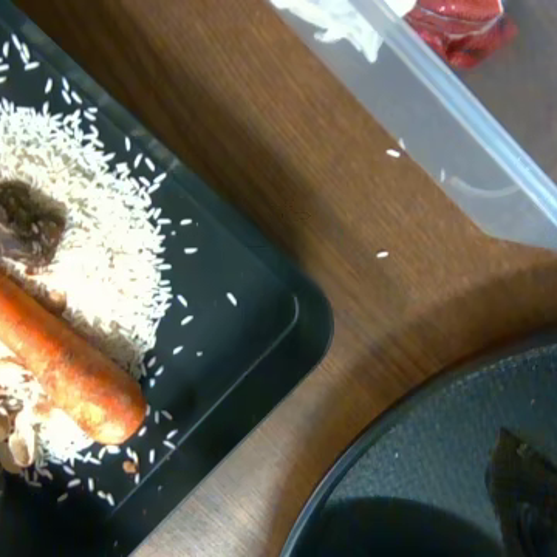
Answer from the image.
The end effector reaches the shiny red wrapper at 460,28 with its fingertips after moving 9.0 cm to the right, 7.5 cm up and 16.6 cm forward.
